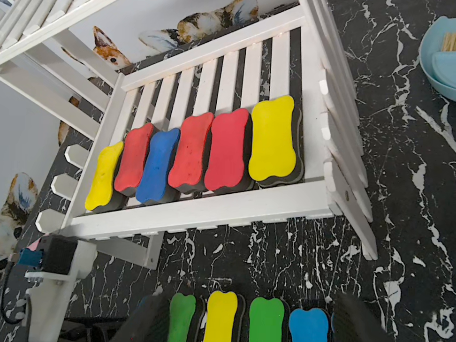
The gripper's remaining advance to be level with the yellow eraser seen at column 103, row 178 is 21 centimeters.
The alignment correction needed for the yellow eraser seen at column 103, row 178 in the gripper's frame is 15 centimeters to the left and 10 centimeters down.
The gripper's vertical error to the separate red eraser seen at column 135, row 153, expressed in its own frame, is 8 centimeters down.
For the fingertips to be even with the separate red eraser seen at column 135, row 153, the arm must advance 22 centimeters.
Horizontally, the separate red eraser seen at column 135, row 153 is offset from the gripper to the left.
